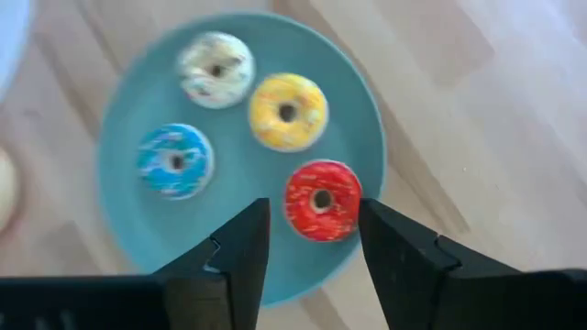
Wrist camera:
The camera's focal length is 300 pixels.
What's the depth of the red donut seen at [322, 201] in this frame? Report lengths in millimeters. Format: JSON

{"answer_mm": 179}

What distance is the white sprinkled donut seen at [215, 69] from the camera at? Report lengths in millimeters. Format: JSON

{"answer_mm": 189}

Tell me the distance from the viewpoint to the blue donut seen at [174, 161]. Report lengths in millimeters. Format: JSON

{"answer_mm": 192}

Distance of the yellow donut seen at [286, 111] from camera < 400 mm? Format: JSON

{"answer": true}

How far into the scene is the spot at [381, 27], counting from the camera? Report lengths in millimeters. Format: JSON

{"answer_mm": 196}

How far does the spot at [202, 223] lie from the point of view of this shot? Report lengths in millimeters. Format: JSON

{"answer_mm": 201}

